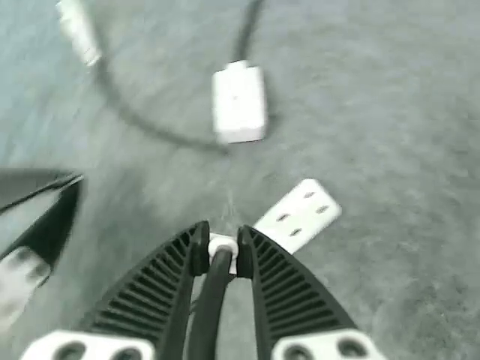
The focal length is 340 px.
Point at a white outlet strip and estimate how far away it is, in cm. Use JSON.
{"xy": [298, 214], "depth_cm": 23.1}
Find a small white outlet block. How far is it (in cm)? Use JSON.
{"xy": [238, 102], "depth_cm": 22.5}
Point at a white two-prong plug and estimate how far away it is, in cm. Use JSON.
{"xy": [221, 248], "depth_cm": 12.3}
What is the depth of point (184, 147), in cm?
24.9
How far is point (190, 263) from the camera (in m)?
0.110
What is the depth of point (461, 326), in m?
0.206
